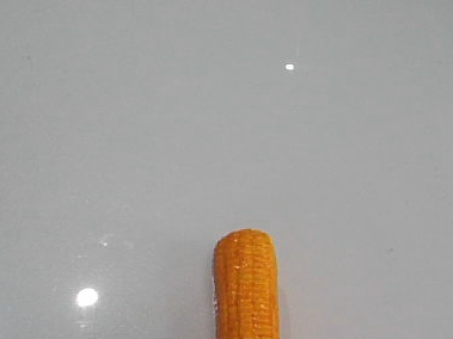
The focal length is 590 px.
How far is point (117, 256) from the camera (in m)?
0.431
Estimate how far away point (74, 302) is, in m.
0.406
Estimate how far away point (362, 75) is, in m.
0.582
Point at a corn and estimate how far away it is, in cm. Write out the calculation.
Location: (244, 254)
Edge pixels: (216, 334), (277, 330)
Size in pixels = sqrt((277 - 216)**2 + (334 - 330)**2) = 61 px
Real size ~ 3.8 cm
Distance from the camera = focal length * real size / size in pixels = 590 * 3.8 / 61 = 36.8 cm
